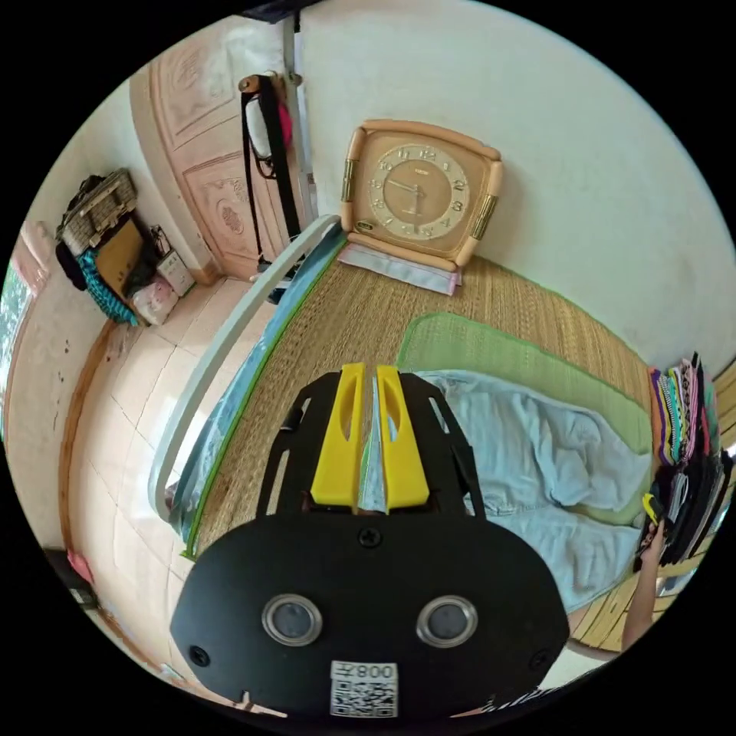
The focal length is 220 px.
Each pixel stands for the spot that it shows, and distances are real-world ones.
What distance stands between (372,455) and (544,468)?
37.5 centimetres

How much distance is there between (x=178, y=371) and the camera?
3.186ft

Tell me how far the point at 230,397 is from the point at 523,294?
821 millimetres

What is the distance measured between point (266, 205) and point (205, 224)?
723 millimetres

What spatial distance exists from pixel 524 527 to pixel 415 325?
48.8 centimetres

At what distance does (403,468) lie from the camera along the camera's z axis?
70mm

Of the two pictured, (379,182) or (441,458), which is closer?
(441,458)

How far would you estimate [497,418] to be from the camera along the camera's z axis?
390 millimetres

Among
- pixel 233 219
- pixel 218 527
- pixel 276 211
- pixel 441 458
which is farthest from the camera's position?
pixel 233 219

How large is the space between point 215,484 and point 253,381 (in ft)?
0.709

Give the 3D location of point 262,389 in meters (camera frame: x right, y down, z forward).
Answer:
(-0.214, 0.027, 0.393)

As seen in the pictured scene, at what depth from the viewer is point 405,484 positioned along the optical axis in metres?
0.065

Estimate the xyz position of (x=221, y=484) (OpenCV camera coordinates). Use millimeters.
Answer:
(-279, 202, 312)

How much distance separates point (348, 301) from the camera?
19.18 inches

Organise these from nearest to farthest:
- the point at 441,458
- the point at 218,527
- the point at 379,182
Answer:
the point at 441,458
the point at 218,527
the point at 379,182

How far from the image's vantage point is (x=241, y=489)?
0.316 meters

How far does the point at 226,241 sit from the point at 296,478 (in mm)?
1390

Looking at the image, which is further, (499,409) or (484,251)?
(484,251)

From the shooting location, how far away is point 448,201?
417mm

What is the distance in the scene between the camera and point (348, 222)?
0.511 meters

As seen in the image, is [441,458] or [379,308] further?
[379,308]

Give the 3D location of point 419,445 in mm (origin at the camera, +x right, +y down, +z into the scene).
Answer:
(18, 26, 78)

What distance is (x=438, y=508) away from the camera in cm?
5.9
